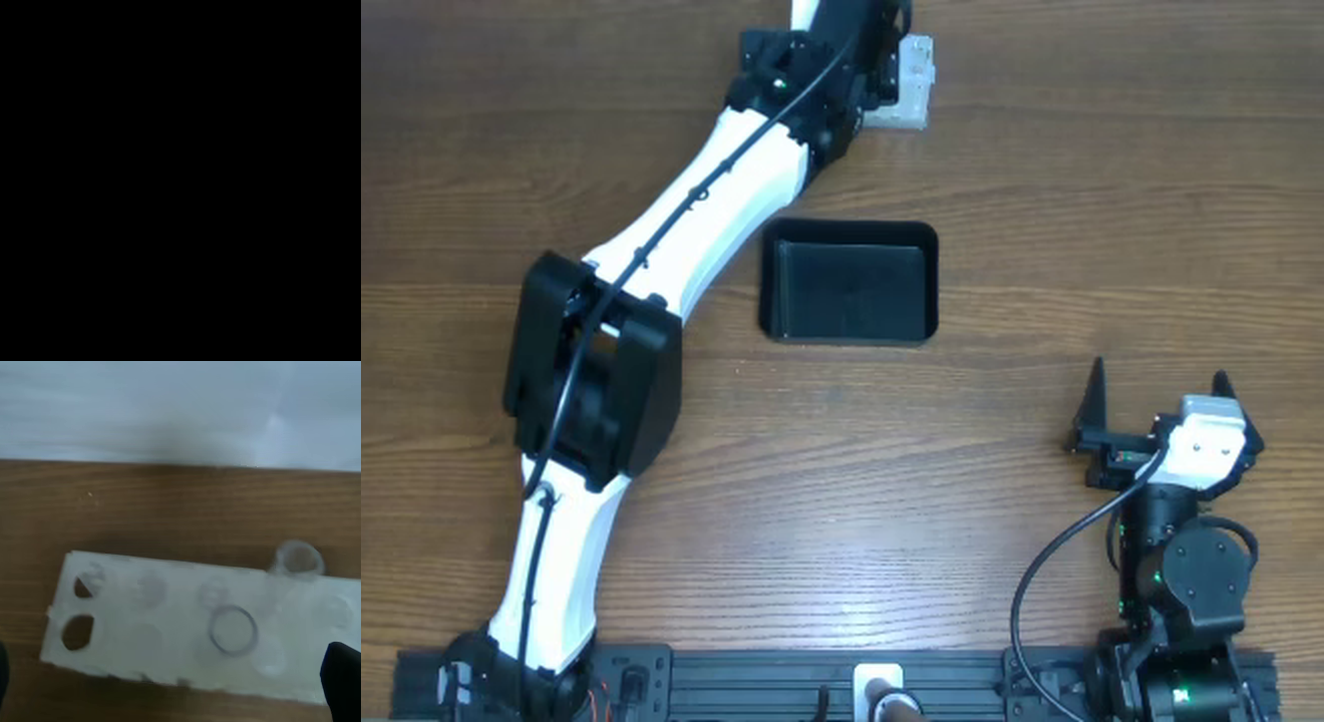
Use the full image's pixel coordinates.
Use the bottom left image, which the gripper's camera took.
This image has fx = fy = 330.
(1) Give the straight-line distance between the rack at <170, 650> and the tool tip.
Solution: The Euclidean distance from the gripper fingertips to the rack at <170, 650> is 2.2 in.
